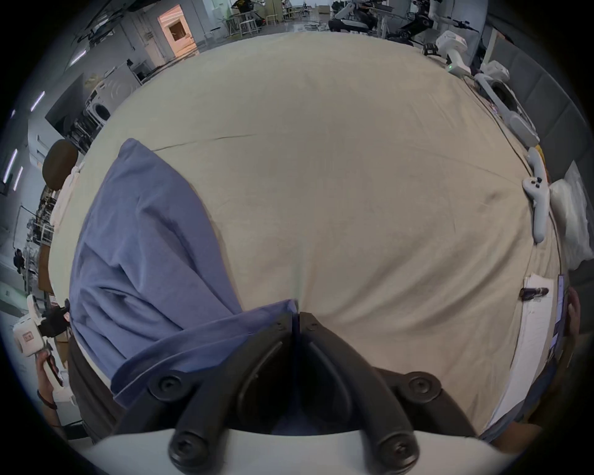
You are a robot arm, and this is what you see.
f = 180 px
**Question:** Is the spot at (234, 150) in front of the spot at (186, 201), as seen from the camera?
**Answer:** No

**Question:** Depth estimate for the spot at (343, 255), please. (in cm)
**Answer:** 11.2 cm

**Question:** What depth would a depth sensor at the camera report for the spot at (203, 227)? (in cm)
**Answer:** 11.9 cm

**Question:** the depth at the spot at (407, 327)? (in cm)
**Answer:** 9.3 cm

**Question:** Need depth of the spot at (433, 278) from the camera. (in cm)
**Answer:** 10.0 cm

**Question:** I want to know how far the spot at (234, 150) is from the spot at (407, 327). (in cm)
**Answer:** 20.4 cm

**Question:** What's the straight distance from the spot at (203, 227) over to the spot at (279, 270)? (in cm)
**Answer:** 6.5 cm

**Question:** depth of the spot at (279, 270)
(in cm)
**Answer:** 11.4 cm

